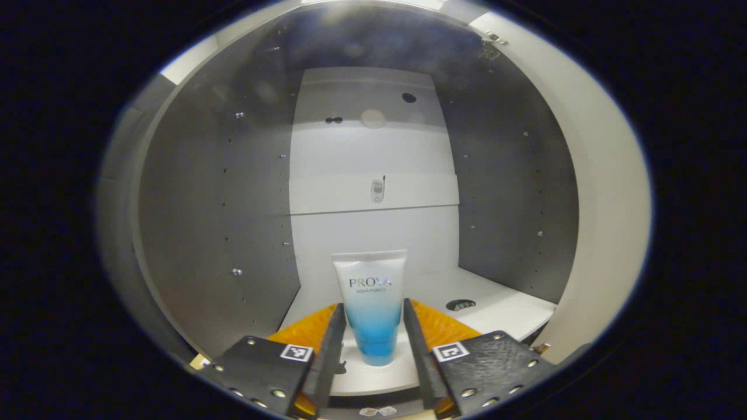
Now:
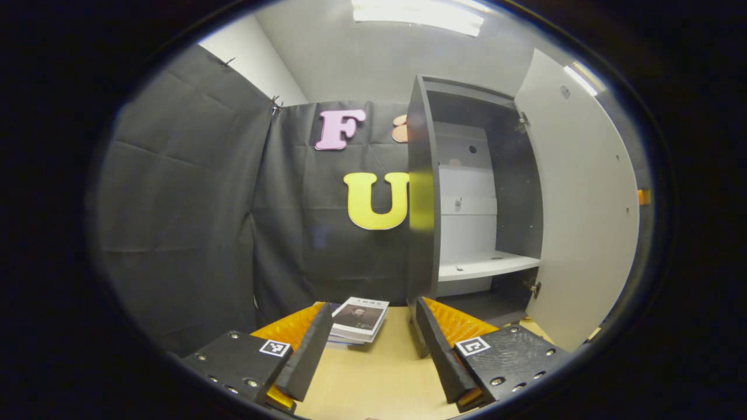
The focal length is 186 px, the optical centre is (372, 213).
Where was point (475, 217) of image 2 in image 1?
[418, 211]
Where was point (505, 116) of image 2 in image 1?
[462, 45]
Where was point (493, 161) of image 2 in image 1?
[446, 114]
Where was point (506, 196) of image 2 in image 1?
[476, 170]
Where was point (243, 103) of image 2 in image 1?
out of view
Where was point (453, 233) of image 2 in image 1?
[372, 244]
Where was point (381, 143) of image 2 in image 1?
hidden
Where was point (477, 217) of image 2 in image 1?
[420, 211]
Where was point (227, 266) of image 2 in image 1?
out of view
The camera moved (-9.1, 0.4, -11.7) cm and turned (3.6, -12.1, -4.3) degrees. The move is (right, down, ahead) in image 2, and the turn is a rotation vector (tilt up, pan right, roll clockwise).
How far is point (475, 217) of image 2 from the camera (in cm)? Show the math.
In image 1: (418, 211)
Lens distortion: too large to triangulate
Estimated depth: about 25.4 cm
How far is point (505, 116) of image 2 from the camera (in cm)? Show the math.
In image 1: (462, 45)
Lens distortion: too large to triangulate
Estimated depth: about 19.6 cm
